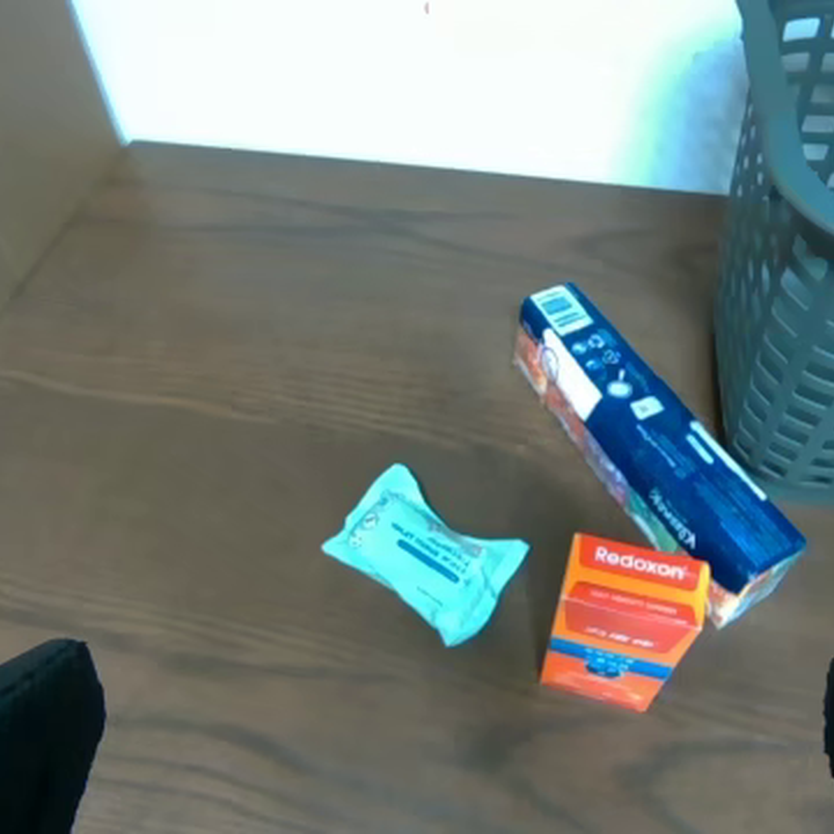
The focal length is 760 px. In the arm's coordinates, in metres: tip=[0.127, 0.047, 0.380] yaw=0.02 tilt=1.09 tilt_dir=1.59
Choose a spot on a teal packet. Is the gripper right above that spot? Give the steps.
Teal packet: at (445, 568)
Going straight down, the gripper lands: below the picture
Offset right in the picture ≈ -0.010 m
Offset up in the picture ≈ 0.182 m
Picture right, in the arm's axes = (cos(yaw), sin(yaw)) = (cos(0.02), sin(0.02)) = (1.000, 0.020)
Picture up, in the arm's axes = (-sin(yaw), cos(yaw)) = (-0.020, 1.000)
Move = offset right * picture right + offset up * picture up = -0.010 * (1.000, 0.020) + 0.182 * (-0.020, 1.000) = (-0.014, 0.182) m
Target = tip + move = (0.127, 0.047) + (-0.014, 0.182) = (0.113, 0.229) m
Distance to move = sqrt((-0.014)^2 + 0.182^2) = 0.183 m
Lined up (within 0.02 m)? 0.183 >= 0.02, so no
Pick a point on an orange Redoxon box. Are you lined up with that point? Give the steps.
Orange Redoxon box: at (631, 610)
Going straight down, the gripper lands: below the picture
Offset right in the picture ≈ 0.082 m
Offset up in the picture ≈ 0.112 m
Picture right, in the arm's axes = (cos(yaw), sin(yaw)) = (cos(0.02), sin(0.02)) = (1.000, 0.020)
Picture up, in the arm's axes = (-sin(yaw), cos(yaw)) = (-0.020, 1.000)
Move = offset right * picture right + offset up * picture up = 0.082 * (1.000, 0.020) + 0.112 * (-0.020, 1.000) = (0.080, 0.114) m
Target = tip + move = (0.127, 0.047) + (0.080, 0.114) = (0.207, 0.161) m
Distance to move = sqrt(0.080^2 + 0.114^2) = 0.139 m
Lined up (within 0.02 m)? 0.139 >= 0.02, so no
